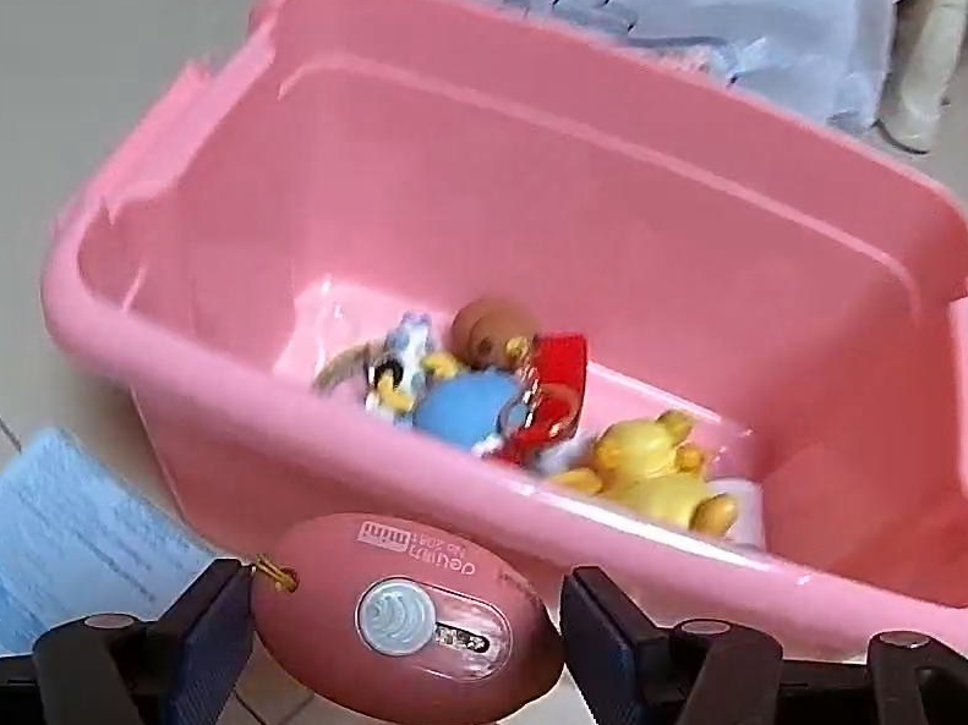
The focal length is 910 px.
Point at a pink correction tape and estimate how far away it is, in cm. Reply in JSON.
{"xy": [405, 636], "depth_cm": 13.8}
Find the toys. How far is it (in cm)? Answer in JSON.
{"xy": [531, 407], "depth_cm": 34.1}
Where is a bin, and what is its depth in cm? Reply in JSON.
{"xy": [799, 258], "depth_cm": 32.9}
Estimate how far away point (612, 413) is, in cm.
39.9
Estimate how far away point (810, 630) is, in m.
0.191
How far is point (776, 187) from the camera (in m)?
0.314
